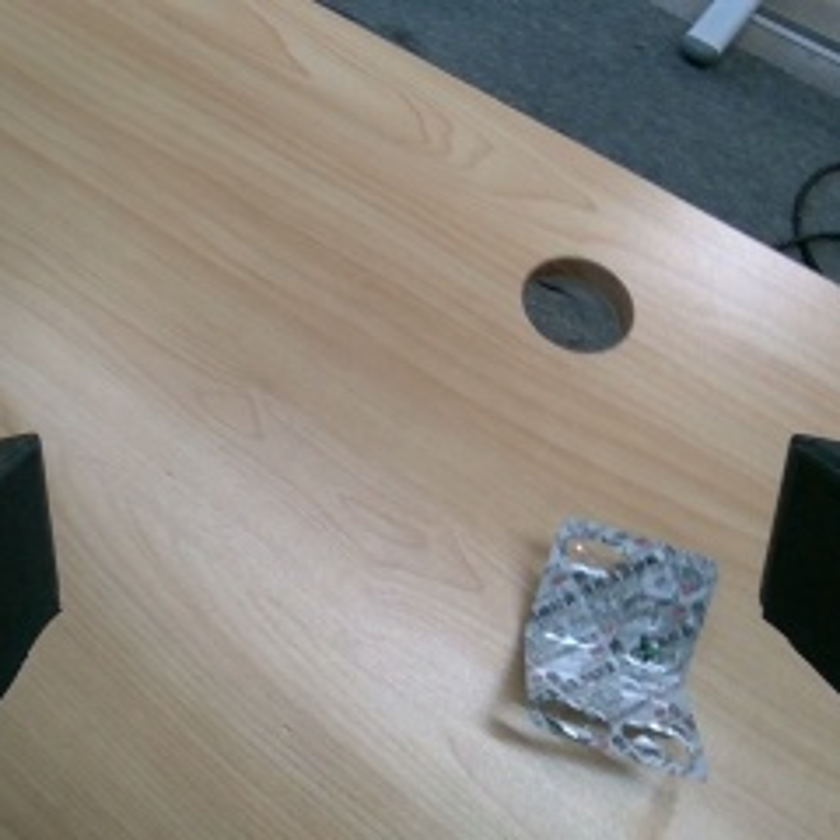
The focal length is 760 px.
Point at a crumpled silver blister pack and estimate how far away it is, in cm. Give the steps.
Position in the image: (617, 642)
Edge pixels: (598, 747), (665, 548)
Span in pixels = √((665 − 598)² + (747 − 548)²) = 210 px
Physical span ≈ 7.0 cm
Distance = focal length × physical span ÷ span in pixels = 760 × 7.0 ÷ 210 = 25.3 cm
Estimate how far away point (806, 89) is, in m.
1.32
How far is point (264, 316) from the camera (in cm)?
31.3
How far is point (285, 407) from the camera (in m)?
0.30
